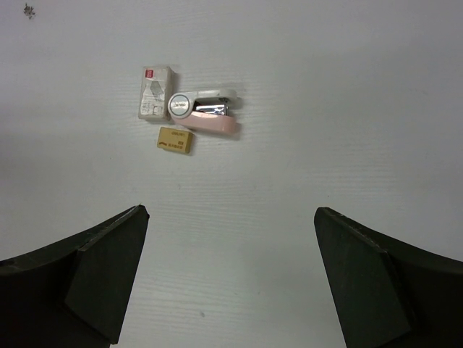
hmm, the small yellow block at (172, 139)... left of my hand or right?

left

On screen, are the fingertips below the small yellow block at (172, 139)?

yes

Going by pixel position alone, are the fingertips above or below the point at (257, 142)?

below

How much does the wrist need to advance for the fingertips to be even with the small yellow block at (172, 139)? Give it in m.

0.132 m

